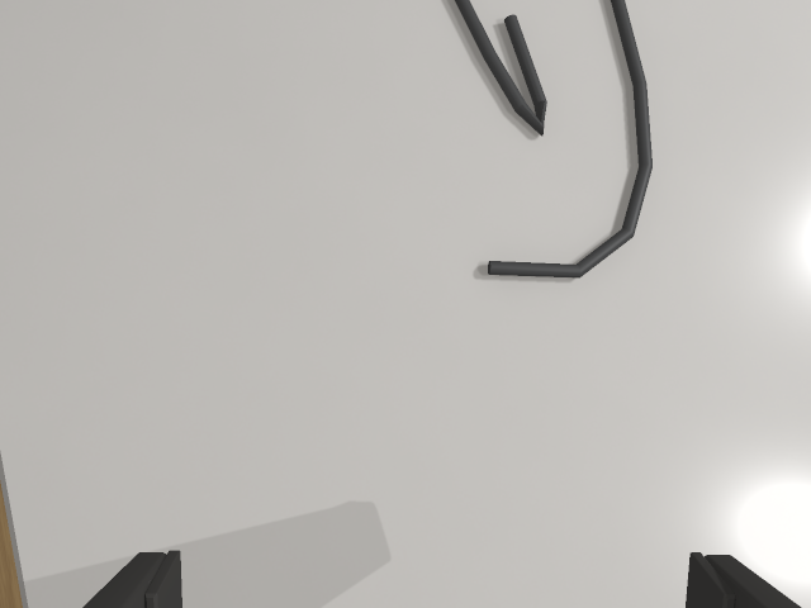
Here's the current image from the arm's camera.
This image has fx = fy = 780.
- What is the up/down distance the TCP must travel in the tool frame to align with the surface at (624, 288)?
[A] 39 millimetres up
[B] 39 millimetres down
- A
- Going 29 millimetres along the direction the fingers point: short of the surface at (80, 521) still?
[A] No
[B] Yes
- B
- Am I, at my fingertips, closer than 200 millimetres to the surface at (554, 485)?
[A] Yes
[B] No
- A
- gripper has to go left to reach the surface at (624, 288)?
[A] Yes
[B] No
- B
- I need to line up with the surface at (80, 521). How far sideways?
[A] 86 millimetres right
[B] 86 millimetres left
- B
